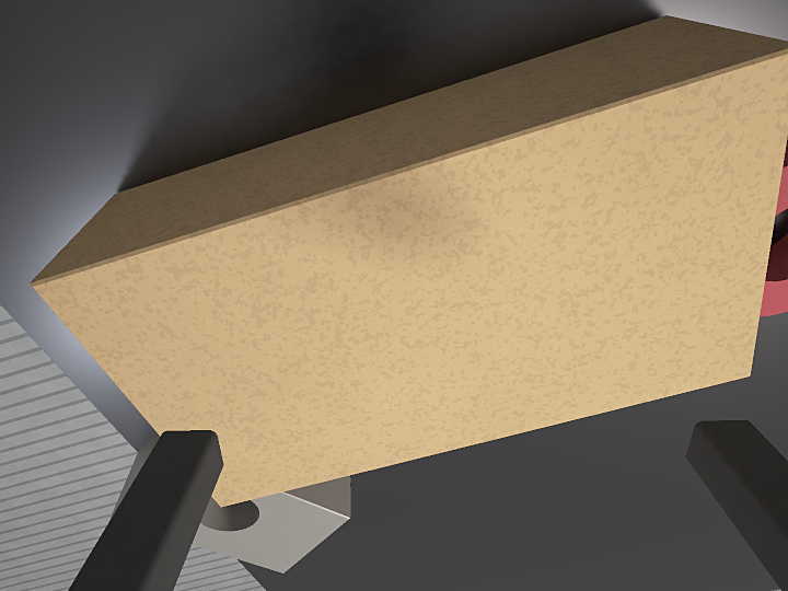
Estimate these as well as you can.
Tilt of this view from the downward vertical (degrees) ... 35 deg
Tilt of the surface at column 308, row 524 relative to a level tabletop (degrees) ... 0 deg
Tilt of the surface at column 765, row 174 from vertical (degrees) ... 90 deg
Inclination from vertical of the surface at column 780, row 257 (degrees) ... 0 deg
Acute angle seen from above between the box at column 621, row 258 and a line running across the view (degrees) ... 16 deg
